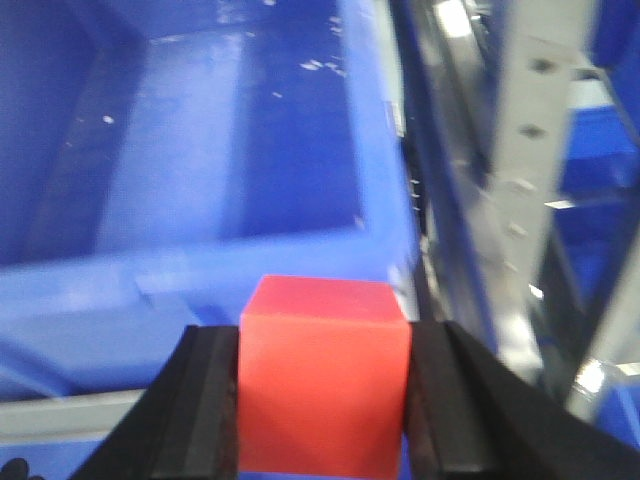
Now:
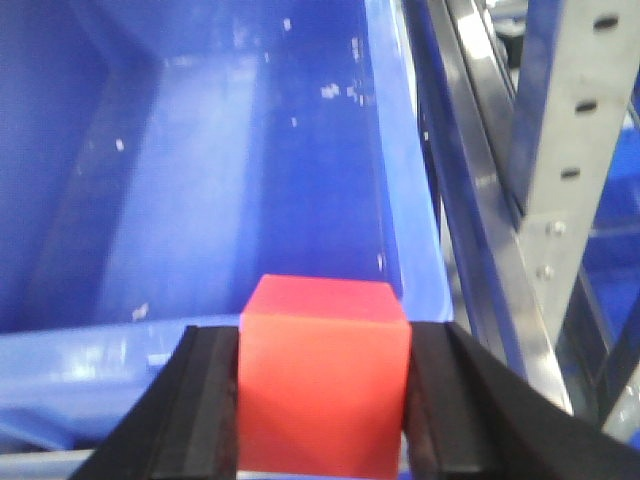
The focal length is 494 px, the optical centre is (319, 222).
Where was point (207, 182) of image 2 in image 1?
[194, 153]
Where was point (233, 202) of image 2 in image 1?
[219, 171]
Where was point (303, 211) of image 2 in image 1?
[286, 178]
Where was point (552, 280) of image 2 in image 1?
[520, 236]
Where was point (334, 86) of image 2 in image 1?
[314, 62]
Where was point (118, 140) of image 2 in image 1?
[106, 115]
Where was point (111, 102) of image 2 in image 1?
[99, 79]
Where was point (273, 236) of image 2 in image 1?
[258, 202]
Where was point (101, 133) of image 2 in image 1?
[90, 109]
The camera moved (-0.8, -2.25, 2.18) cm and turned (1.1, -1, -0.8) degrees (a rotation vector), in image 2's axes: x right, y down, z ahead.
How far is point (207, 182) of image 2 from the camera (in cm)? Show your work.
In image 1: (194, 153)
Lens distortion: small
With the camera's turn undone = (194, 153) rotated by (-1.1, 1, 0.8) degrees = (204, 161)
Disparity in y = 161 − 182 = -21 px
Pixels from centre = 161 − 222 = -61 px
Depth = (focal length × move down − pixels from centre × move ahead) / disparity = (494 × (-2.25) − (-61) × 2.18) / (-21) = (-1111.5 − (-132.98)) / (-21) = -978.52 / (-21) = 46.6 cm
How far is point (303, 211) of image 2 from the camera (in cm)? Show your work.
In image 1: (286, 178)
Lens distortion: small
With the camera's turn undone = (286, 178) rotated by (-1.1, 1, 0.8) degrees = (295, 187)
Disparity in y = 187 − 211 = -24 px
Pixels from centre = 187 − 222 = -35 px
Depth = (focal length × move down − pixels from centre × move ahead) / disparity = (494 × (-2.25) − (-35) × 2.18) / (-24) = (-1111.5 − (-76.3)) / (-24) = -1035.2 / (-24) = 43.1 cm
